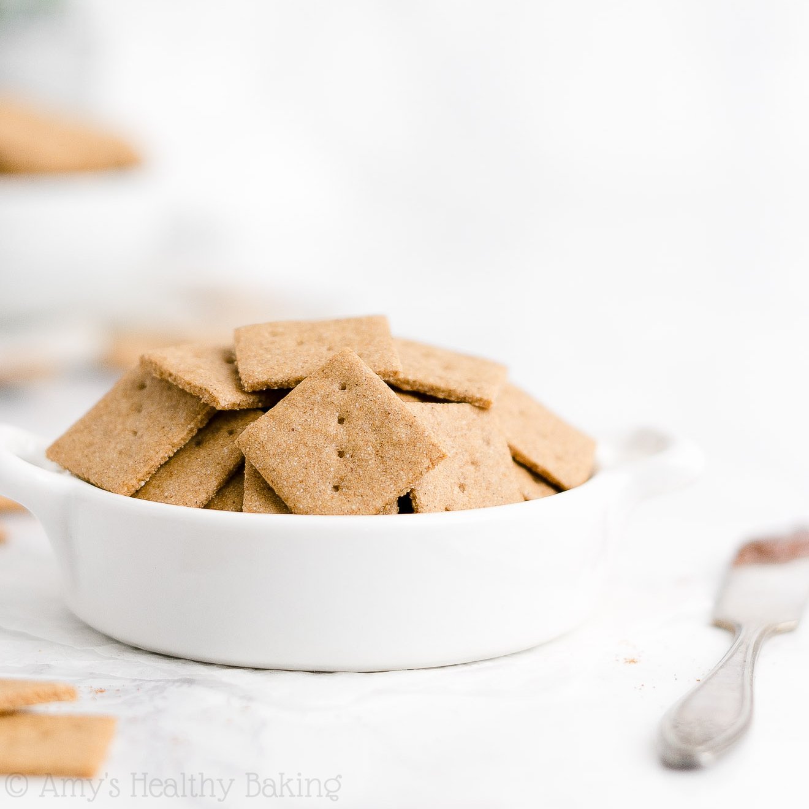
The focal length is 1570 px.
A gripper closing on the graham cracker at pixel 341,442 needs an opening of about 3.9 centimetres.
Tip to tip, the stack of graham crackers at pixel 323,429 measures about 13.6 centimetres.
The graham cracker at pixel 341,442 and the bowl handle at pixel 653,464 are 9.4 centimetres apart.
